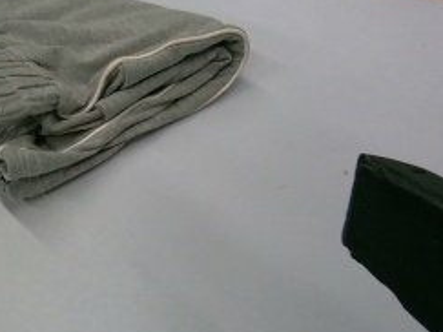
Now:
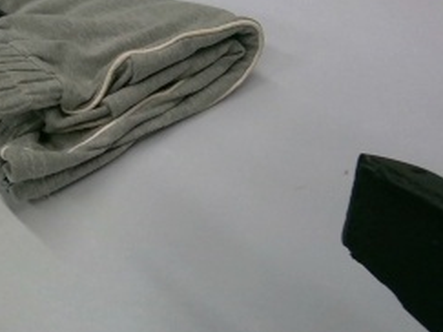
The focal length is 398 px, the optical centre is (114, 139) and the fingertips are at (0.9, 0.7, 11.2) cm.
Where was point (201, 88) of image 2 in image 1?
[190, 92]
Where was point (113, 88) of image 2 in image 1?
[106, 92]
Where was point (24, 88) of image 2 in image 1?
[23, 94]
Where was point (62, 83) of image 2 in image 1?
[59, 88]
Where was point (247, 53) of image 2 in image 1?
[233, 60]
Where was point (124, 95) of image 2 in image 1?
[116, 99]
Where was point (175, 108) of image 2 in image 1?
[165, 111]
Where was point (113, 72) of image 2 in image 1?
[106, 77]
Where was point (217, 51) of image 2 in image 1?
[205, 58]
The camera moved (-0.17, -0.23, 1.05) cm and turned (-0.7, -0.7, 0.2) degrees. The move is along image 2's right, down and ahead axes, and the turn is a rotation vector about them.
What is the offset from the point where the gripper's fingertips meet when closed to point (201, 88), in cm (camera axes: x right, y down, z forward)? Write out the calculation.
Same point in image 1: (190, 92)
Lens distortion: small
With the camera's turn undone = (190, 92) rotated by (0.7, 0.7, -0.2) degrees = (195, 87)
Shift in x = 195 - 201 = -6 px, too small to triangulate
Depth ≈ 24.6 cm
Right of the camera = (x - centre x) * depth / focal length = (201 - 114) * 24.6 / 398 = 5.4 cm
Down from the camera = (y - centre y) * depth / focal length = (88 - 139) * 24.6 / 398 = -3.2 cm
From the fingertips = (right, down, depth) - fingertips = (5.4, -3.2, 24.6) - (0.9, 0.7, 11.2) = (4.5, -3.9, 13.4) cm
Between the fingers? no
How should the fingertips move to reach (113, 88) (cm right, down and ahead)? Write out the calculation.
Same point in image 1: (106, 92)
Lens distortion: small
With the camera's turn undone = (106, 92) rotated by (0.7, 0.7, -0.2) degrees = (111, 87)
Shift in x = 111 - 113 = -2 px, too small to triangulate
Depth ≈ 23.6 cm
Right of the camera = (x - centre x) * depth / focal length = (113 - 114) * 23.6 / 398 = -0.1 cm
Down from the camera = (y - centre y) * depth / focal length = (88 - 139) * 23.6 / 398 = -3.0 cm
From the fingertips = (right, down, depth) - fingertips = (-0.1, -3.0, 23.6) - (0.9, 0.7, 11.2) = (-1.0, -3.7, 12.4) cm
Between the fingers? no
